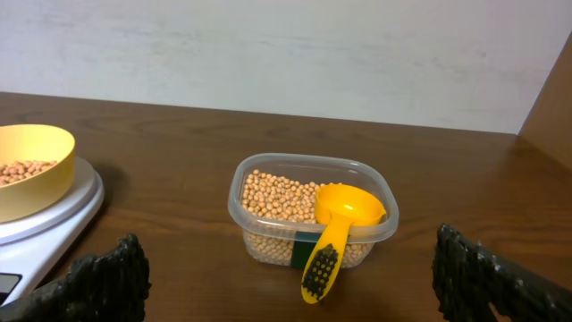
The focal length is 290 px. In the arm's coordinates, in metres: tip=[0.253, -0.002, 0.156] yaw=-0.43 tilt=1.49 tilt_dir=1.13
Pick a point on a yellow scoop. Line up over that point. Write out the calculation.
Yellow scoop: at (349, 207)
Where the gripper would land: below the picture
Offset right in the picture ≈ 0.076 m
Offset up in the picture ≈ 0.171 m
Picture right, in the arm's axes = (cos(yaw), sin(yaw)) = (cos(-0.43), sin(-0.43)) = (0.909, -0.417)
Picture up, in the arm's axes = (-sin(yaw), cos(yaw)) = (0.417, 0.909)
Move = offset right * picture right + offset up * picture up = 0.076 * (0.909, -0.417) + 0.171 * (0.417, 0.909) = (0.140, 0.124) m
Goal = tip + move = (0.253, -0.002) + (0.140, 0.124) = (0.393, 0.122) m
Length of the move = sqrt(0.140^2 + 0.124^2) = 0.187 m
Lined up already (within 0.02 m)? 0.187 >= 0.02, so no
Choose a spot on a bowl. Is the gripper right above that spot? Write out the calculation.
Bowl: at (32, 142)
Where the gripper would land: below the picture
Offset right in the picture ≈ -0.268 m
Offset up in the picture ≈ 0.216 m
Picture right, in the arm's axes = (cos(yaw), sin(yaw)) = (cos(-0.43), sin(-0.43)) = (0.909, -0.417)
Picture up, in the arm's axes = (-sin(yaw), cos(yaw)) = (0.417, 0.909)
Move = offset right * picture right + offset up * picture up = -0.268 * (0.909, -0.417) + 0.216 * (0.417, 0.909) = (-0.154, 0.308) m
Goal = tip + move = (0.253, -0.002) + (-0.154, 0.308) = (0.099, 0.306) m
Length of the move = sqrt((-0.154)^2 + 0.308^2) = 0.344 m
Lined up (within 0.02 m)? 0.344 >= 0.02, so no
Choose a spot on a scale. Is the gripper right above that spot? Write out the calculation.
Scale: at (38, 236)
Where the gripper would land: below the picture
Offset right in the picture ≈ -0.217 m
Offset up in the picture ≈ 0.133 m
Picture right, in the arm's axes = (cos(yaw), sin(yaw)) = (cos(-0.43), sin(-0.43)) = (0.909, -0.417)
Picture up, in the arm's axes = (-sin(yaw), cos(yaw)) = (0.417, 0.909)
Move = offset right * picture right + offset up * picture up = -0.217 * (0.909, -0.417) + 0.133 * (0.417, 0.909) = (-0.142, 0.211) m
Goal = tip + move = (0.253, -0.002) + (-0.142, 0.211) = (0.111, 0.209) m
Length of the move = sqrt((-0.142)^2 + 0.211^2) = 0.254 m
Lined up (within 0.02 m)? 0.254 >= 0.02, so no
